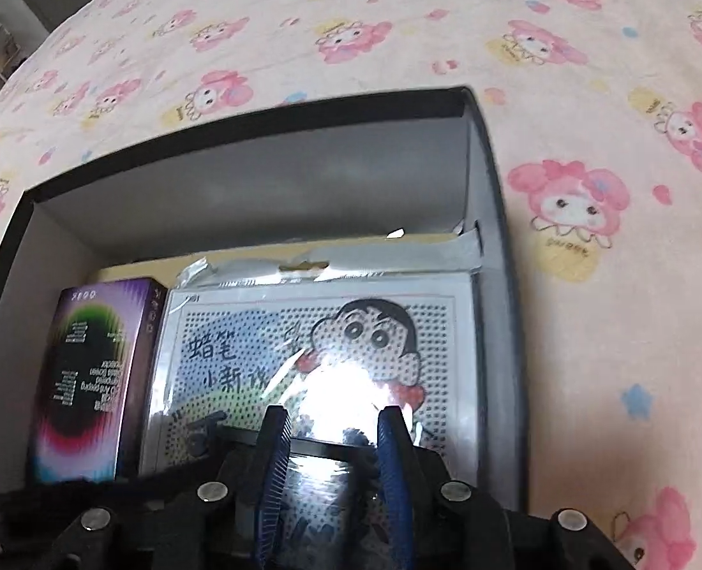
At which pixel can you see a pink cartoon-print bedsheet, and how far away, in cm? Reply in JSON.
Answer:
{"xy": [624, 133], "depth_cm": 22.8}

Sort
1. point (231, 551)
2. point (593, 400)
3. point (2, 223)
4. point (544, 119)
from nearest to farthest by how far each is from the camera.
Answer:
1. point (231, 551)
2. point (593, 400)
3. point (544, 119)
4. point (2, 223)

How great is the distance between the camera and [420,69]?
30.3cm

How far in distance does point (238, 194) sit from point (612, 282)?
0.22m

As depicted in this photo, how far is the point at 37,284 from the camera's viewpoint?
0.22 metres

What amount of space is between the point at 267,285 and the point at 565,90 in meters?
0.28

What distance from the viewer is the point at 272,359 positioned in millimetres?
184

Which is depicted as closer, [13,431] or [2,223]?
[13,431]

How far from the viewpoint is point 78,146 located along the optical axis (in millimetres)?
385

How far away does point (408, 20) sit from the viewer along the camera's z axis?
13.59 inches

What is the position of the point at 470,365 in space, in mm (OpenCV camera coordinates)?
(52, 34, 164)

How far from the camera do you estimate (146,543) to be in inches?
2.28

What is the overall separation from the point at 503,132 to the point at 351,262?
15.3 cm

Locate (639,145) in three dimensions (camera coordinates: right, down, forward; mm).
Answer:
(213, -107, 221)

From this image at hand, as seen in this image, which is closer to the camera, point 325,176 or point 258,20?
point 325,176

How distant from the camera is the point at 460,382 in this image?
0.16 metres

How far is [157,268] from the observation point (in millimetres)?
247

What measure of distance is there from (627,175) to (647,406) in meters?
0.15
